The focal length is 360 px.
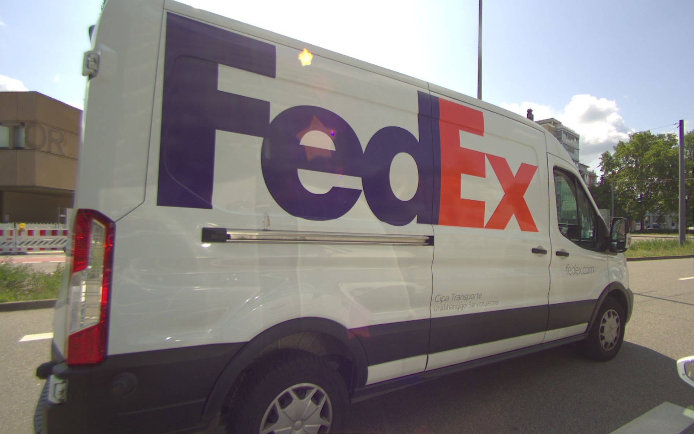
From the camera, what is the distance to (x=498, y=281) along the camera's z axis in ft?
9.45

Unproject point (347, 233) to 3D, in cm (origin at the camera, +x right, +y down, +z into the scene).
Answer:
(-2, 8, 210)

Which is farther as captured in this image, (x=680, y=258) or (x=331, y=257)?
(x=680, y=258)

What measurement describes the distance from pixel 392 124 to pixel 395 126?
0.09 feet

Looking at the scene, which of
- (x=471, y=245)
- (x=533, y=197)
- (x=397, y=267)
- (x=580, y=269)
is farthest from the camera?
(x=580, y=269)

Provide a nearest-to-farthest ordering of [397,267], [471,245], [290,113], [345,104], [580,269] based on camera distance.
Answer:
[290,113], [345,104], [397,267], [471,245], [580,269]

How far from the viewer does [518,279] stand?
3.01 m

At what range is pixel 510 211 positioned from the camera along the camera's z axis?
3.02 m

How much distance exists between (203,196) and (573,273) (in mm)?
3549

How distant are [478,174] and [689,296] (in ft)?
25.0

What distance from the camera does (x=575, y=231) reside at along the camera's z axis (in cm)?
370

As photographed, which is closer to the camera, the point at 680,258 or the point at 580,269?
the point at 580,269

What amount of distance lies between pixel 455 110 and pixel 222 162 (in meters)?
1.78

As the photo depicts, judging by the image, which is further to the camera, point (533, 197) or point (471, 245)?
point (533, 197)

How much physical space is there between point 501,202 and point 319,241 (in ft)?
5.67

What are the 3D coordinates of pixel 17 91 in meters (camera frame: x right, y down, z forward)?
(-1.21, -0.45, 1.30)

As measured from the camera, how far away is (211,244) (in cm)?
170

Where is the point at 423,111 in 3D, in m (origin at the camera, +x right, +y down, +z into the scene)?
(0.51, -0.72, 2.48)

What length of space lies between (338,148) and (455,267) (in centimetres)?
125

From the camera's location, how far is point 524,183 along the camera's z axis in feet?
10.2

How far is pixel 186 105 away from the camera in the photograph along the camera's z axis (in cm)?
168

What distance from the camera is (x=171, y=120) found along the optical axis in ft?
5.41

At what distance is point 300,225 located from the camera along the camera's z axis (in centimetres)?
197
